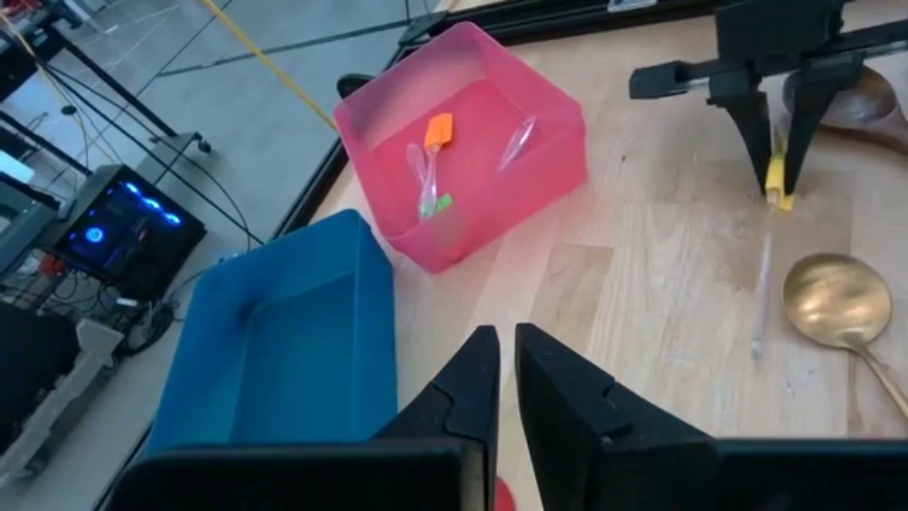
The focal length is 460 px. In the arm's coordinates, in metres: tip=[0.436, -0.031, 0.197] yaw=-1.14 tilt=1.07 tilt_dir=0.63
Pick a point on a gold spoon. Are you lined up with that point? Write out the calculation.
Gold spoon: pixel (837, 298)
Going straight down, the gripper lands at: (602, 506)
Offset right in the image: about 0.143 m
Offset up in the image: about 0.082 m
Image right, in the arm's axes = (cos(yaw), sin(yaw)) = (cos(-1.14), sin(-1.14)) = (0.418, -0.909)
Image up, in the arm's axes = (-sin(yaw), cos(yaw)) = (0.909, 0.418)
Move = offset right * image right + offset up * image up = 0.143 * (0.418, -0.909) + 0.082 * (0.909, 0.418) = (0.134, -0.096) m
Goal = tip + move = (0.436, -0.031) + (0.134, -0.096) = (0.570, -0.127) m
Distance to move = sqrt(0.134^2 + (-0.096)^2) = 0.165 m
Lined up (within 0.02 m)? 0.165 >= 0.02, so no
